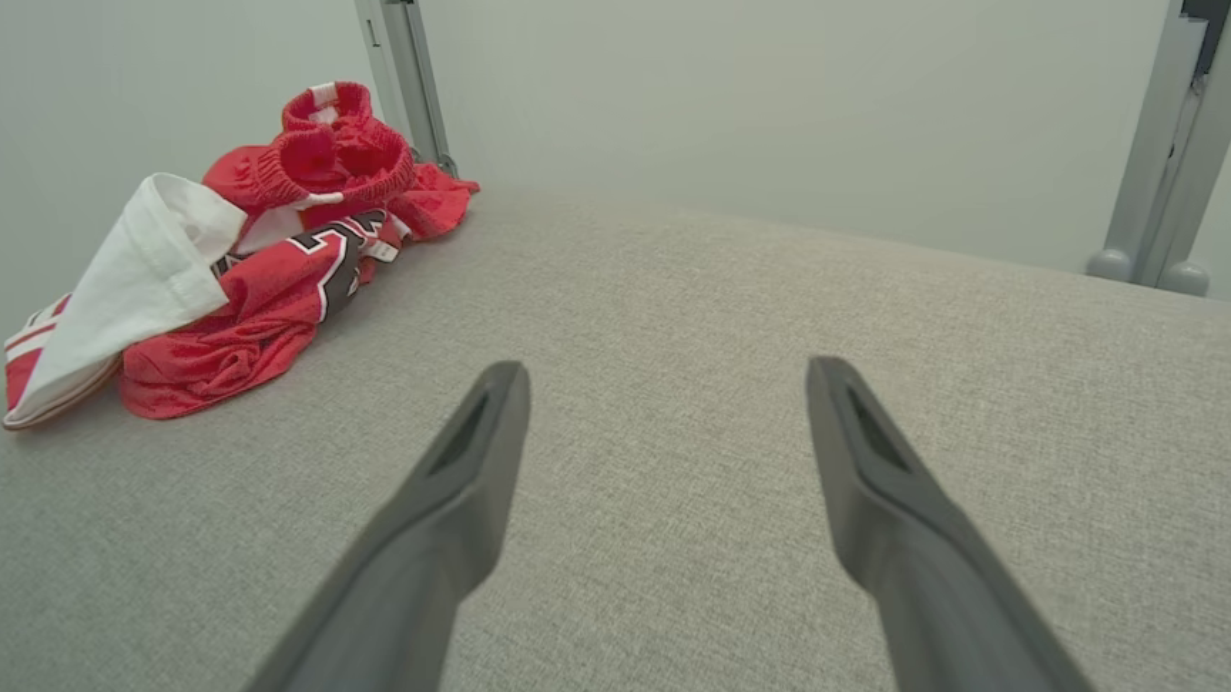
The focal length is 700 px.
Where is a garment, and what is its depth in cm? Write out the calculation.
Position in the image: (146, 292)
Endpoints: (27, 427), (220, 198)
Apparent size = √((220 - 27)² + (427 - 198)²) = 299 px
True size ≈ 15.6 cm
Depth = focal length × true size / apparent size = 700 × 15.6 / 299 = 36.5 cm
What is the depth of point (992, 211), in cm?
78.3
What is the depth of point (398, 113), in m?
1.10
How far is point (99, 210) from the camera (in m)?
0.75
